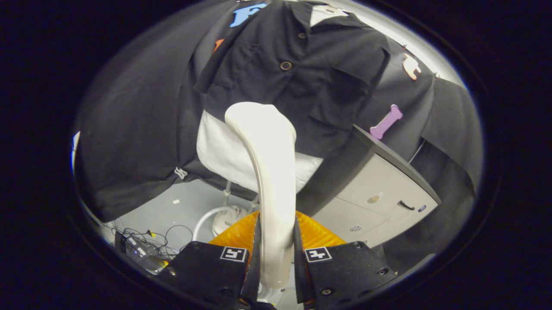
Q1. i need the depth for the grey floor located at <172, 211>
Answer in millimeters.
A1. 810 mm

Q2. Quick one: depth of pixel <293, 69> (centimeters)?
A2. 23.6 cm

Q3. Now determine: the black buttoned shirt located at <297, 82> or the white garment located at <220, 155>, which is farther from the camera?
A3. The white garment

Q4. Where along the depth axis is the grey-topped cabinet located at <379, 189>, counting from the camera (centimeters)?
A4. 25.6 cm

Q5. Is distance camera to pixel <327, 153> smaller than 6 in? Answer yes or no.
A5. No

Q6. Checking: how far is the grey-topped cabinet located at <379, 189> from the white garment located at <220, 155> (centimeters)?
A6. 40.3 cm

